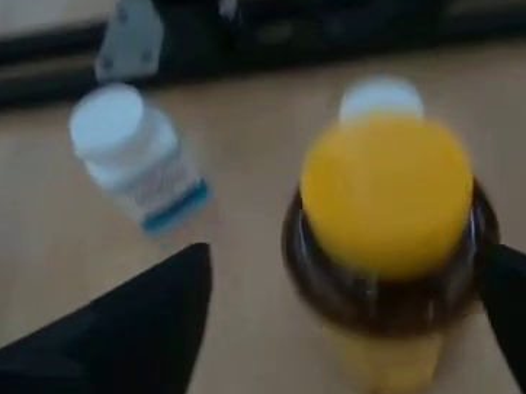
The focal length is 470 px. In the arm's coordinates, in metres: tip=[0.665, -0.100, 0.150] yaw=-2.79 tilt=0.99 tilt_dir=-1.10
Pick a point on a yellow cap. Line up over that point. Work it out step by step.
Yellow cap: at (388, 178)
Where the gripper would land: (355, 301)
Error right in the image: about 0.013 m
Error up in the image: about 0.020 m
Image right, in the arm's axes = (cos(yaw), sin(yaw)) = (cos(-2.79), sin(-2.79)) = (-0.939, -0.344)
Image up, in the arm's axes = (-sin(yaw), cos(yaw)) = (0.344, -0.939)
Move = error right * image right + error up * image up = 0.013 * (-0.939, -0.344) + 0.020 * (0.344, -0.939) = (-0.005, -0.023) m
New position = tip + move = (0.665, -0.100) + (-0.005, -0.023) = (0.660, -0.123) m
Distance to move = sqrt((-0.005)^2 + (-0.023)^2) = 0.024 m
Lined up already (within 0.02 m)? 0.024 >= 0.02, so no
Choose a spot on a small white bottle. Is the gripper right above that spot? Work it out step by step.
Small white bottle: at (140, 165)
Where the gripper would land: (355, 301)
Error right in the image: about -0.103 m
Error up in the image: about 0.095 m
Image right, in the arm's axes = (cos(yaw), sin(yaw)) = (cos(-2.79), sin(-2.79)) = (-0.939, -0.344)
Image up, in the arm's axes = (-sin(yaw), cos(yaw)) = (0.344, -0.939)
Move = error right * image right + error up * image up = -0.103 * (-0.939, -0.344) + 0.095 * (0.344, -0.939) = (0.129, -0.054) m
New position = tip + move = (0.665, -0.100) + (0.129, -0.054) = (0.794, -0.154) m
Distance to move = sqrt(0.129^2 + (-0.054)^2) = 0.140 m
Lined up (within 0.02 m)? 0.140 >= 0.02, so no
